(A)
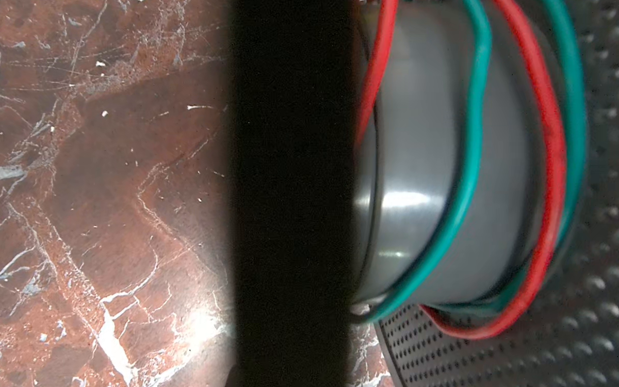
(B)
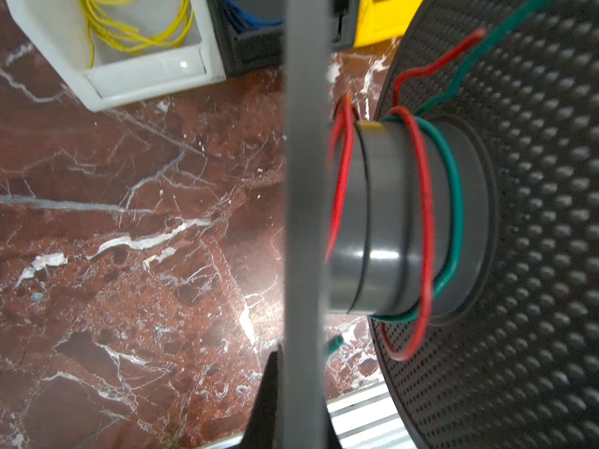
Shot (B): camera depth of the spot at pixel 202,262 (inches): 10
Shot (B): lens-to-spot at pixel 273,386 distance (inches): 3
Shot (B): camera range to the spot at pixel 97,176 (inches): 10
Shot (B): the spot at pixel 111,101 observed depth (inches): 8
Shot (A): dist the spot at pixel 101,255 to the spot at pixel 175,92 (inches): 4
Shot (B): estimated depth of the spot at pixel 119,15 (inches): 9
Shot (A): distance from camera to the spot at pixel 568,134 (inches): 3
